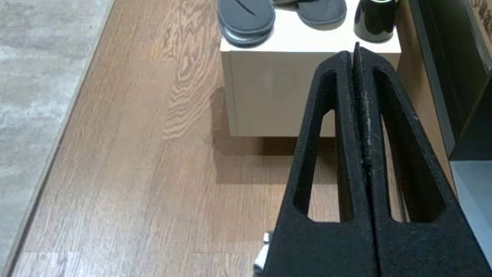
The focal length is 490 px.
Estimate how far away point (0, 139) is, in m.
1.303
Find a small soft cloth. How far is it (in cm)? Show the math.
Position in the image: (246, 11)
Edges: (217, 5), (270, 3)
Size in the image = sqrt((270 - 217)**2 + (5 - 3)**2) = 53 px
Actual size ~ 11.4 cm
Distance from the camera = focal length * actual size / size in the image = 490 * 11.4 / 53 = 105.4 cm
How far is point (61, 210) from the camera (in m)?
1.183
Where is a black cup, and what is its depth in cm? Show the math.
Position in the image: (374, 18)
Edges: (356, 10), (395, 16)
Size in the image = sqrt((395 - 356)**2 + (16 - 10)**2) = 39 px
Actual size ~ 8.3 cm
Distance from the camera = focal length * actual size / size in the image = 490 * 8.3 / 39 = 104.3 cm
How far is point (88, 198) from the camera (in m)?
1.208
